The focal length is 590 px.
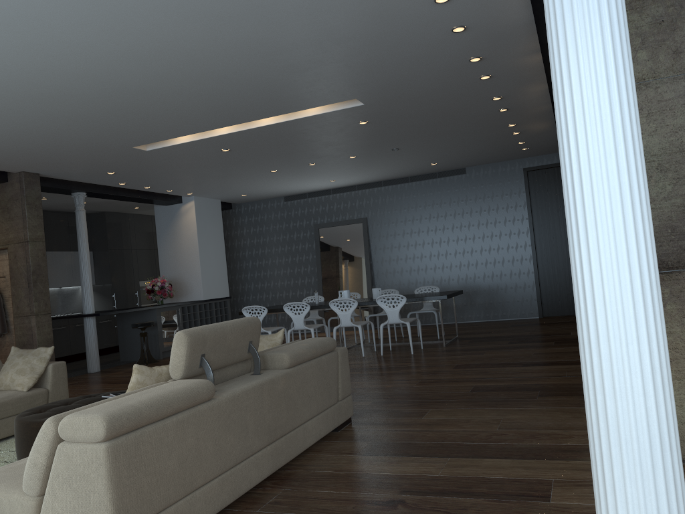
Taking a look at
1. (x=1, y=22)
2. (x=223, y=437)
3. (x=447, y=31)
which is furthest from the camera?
(x=447, y=31)

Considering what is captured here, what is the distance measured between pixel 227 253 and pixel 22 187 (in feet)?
19.0

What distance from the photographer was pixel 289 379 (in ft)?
12.2

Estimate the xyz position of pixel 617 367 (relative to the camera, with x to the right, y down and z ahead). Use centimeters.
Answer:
(57, 23, 123)

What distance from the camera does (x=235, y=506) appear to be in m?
3.11

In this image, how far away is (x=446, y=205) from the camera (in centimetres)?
1167

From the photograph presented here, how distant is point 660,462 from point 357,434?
3.23 metres

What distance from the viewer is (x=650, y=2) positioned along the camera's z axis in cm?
311

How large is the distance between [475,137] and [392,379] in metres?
4.24

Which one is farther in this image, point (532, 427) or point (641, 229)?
point (532, 427)

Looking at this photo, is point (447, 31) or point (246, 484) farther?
point (447, 31)

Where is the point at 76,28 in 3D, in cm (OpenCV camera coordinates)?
(-181, -155, 404)

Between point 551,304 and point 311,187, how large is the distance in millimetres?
5196

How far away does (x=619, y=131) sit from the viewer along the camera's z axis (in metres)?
1.24

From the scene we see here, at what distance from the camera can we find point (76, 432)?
7.75 ft

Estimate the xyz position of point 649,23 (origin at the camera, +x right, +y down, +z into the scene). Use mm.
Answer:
(1611, -1228, 3116)

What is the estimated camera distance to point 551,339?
806 centimetres

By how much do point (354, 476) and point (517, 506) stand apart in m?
0.98

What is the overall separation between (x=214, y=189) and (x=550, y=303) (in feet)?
21.8

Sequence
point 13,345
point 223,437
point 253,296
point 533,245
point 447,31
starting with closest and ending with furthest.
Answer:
point 223,437 < point 447,31 < point 13,345 < point 533,245 < point 253,296

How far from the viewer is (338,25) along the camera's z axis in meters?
4.40

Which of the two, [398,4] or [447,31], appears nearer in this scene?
[398,4]

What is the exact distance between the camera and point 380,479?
10.8 ft
